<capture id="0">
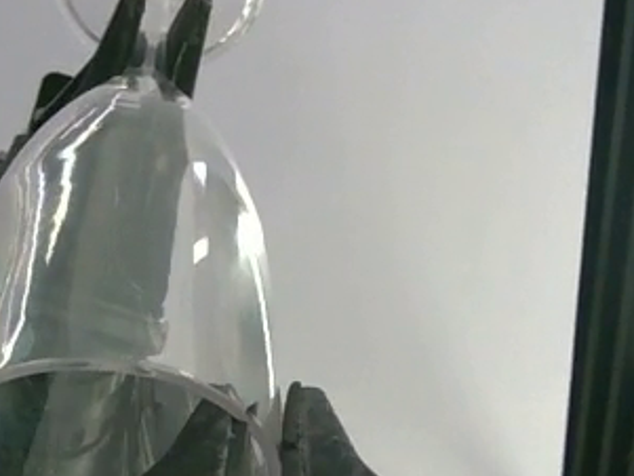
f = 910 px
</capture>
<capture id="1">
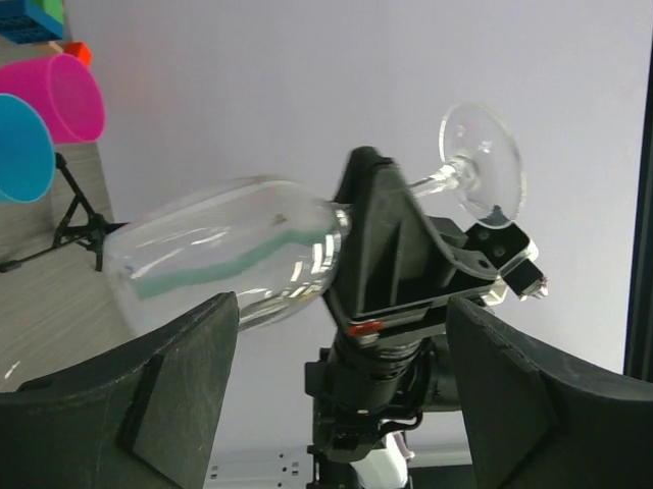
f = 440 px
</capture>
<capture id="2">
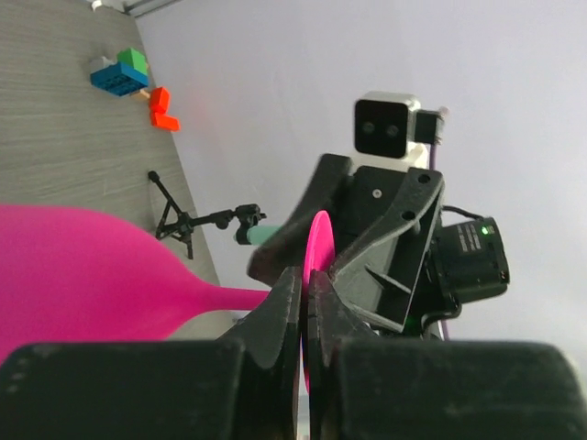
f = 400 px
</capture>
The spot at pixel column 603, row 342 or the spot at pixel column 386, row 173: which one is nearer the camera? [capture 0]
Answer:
the spot at pixel column 386, row 173
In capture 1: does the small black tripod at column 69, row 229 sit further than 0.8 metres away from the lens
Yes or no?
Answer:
no
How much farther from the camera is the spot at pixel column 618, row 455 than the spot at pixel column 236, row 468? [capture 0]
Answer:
2.79 metres
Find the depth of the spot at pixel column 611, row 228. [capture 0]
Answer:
2.80 metres
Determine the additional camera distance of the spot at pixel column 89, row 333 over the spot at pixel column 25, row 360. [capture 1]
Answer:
0.12 metres
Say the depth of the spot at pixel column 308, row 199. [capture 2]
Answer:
0.25 metres
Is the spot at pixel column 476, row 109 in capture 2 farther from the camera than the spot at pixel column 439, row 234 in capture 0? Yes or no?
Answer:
no
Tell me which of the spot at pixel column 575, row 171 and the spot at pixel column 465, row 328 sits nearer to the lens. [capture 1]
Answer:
the spot at pixel column 465, row 328
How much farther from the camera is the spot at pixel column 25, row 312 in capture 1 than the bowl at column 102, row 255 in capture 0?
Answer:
0.42 metres
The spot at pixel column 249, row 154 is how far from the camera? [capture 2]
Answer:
0.85 metres
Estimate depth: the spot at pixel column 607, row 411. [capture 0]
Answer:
2.92 metres
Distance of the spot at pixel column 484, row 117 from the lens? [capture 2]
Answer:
0.72 metres
